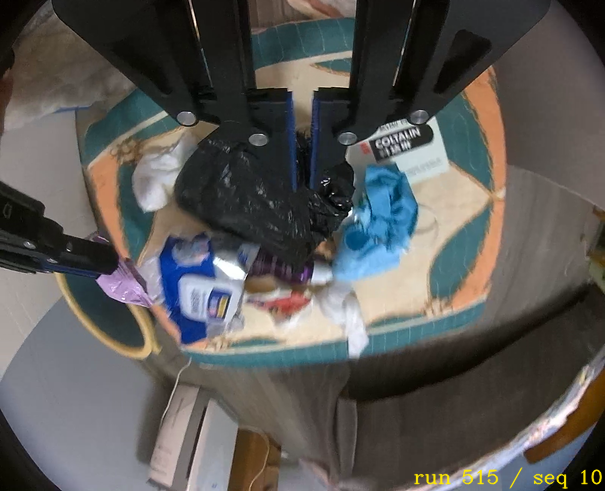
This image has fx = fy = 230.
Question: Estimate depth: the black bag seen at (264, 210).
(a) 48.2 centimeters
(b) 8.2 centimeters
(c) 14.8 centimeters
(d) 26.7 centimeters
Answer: c

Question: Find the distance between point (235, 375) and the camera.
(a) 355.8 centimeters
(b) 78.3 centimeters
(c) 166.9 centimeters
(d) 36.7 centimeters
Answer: b

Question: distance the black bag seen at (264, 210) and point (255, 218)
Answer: 0.9 centimeters.

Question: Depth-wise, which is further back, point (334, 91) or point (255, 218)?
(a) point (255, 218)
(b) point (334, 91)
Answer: a

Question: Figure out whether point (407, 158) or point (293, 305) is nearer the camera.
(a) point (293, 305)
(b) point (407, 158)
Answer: b

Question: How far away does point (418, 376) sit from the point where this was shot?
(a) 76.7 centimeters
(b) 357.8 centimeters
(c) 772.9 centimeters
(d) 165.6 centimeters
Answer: a

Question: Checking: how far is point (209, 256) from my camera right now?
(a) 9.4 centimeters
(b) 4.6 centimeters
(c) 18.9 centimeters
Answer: c

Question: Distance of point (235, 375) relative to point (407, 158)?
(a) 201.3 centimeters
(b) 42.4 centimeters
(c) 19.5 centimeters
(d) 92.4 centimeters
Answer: d

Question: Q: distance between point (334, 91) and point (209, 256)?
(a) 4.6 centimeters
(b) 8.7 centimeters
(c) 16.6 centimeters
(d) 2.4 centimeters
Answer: c

